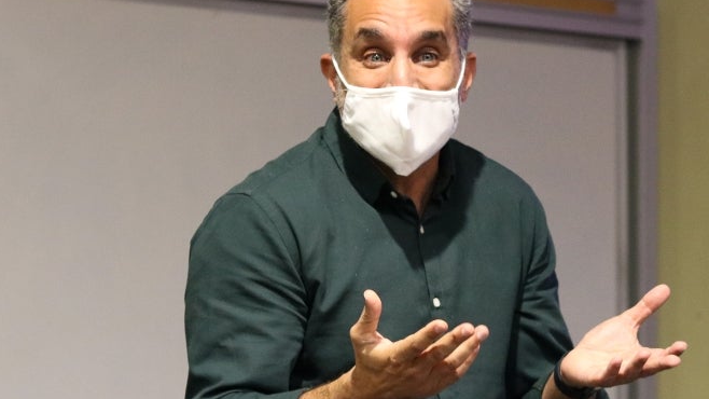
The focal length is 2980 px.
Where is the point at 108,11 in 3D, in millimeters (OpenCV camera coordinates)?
(-507, -388, 6176)

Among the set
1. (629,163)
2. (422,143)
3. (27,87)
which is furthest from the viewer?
(629,163)

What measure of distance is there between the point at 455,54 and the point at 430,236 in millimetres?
249

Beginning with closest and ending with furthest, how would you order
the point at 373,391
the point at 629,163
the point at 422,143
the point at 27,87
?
the point at 373,391 < the point at 422,143 < the point at 27,87 < the point at 629,163

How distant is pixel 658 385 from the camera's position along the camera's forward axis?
7153mm

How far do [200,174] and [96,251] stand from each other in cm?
33

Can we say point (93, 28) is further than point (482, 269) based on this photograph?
Yes

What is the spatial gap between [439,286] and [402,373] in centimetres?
64

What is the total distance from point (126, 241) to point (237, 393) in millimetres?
2866

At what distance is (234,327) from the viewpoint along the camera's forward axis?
3.41 metres

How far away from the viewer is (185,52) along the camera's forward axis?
6.31 meters

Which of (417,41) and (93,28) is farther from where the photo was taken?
(93,28)

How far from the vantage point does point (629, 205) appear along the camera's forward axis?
7.07 m

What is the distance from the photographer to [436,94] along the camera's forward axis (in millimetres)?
3735

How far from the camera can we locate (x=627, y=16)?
710cm

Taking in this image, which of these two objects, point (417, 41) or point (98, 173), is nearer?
point (417, 41)

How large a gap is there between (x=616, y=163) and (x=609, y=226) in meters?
0.16

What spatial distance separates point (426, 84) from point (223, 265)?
43cm

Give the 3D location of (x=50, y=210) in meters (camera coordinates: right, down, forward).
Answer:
(-0.61, 0.02, 6.05)

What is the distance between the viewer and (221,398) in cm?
333

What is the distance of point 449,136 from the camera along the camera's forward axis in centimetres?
379

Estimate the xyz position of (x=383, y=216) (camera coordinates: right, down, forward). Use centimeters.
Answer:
(4, 2, 374)

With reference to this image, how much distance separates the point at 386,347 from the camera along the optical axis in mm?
3041
